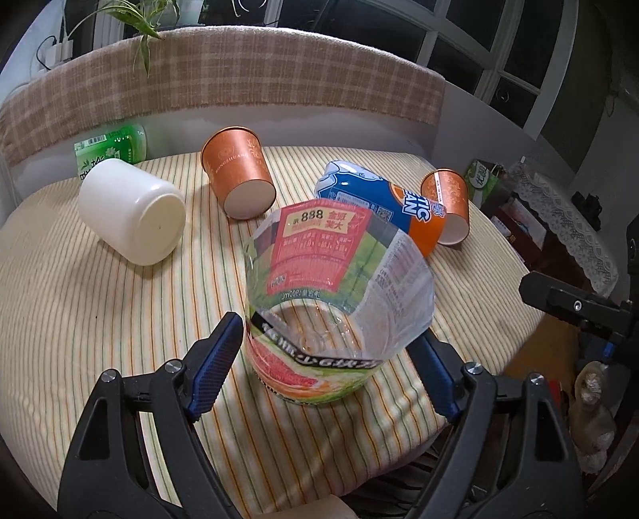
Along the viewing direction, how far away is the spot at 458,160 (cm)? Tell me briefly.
Roughly 63.3 centimetres.

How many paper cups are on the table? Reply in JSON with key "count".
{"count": 2}

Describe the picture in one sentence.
A black gripper with blue pads reaches toward a clear plastic container with a colorful label on a striped cloth, with cups, cans and a white container lying around it.

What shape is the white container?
Cylindrical with rounded edges

